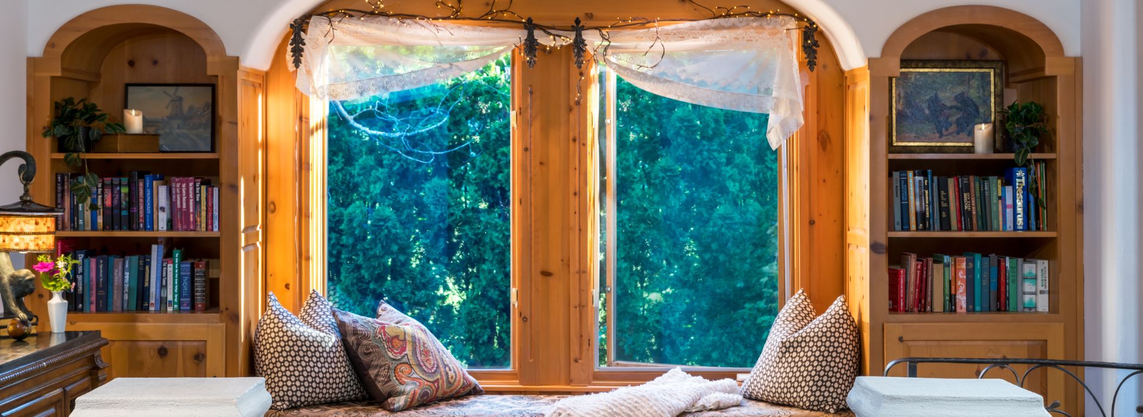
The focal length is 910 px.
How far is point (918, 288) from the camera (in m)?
3.729
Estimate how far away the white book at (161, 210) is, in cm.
363.1
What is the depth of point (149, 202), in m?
3.633
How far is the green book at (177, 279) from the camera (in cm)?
364.3
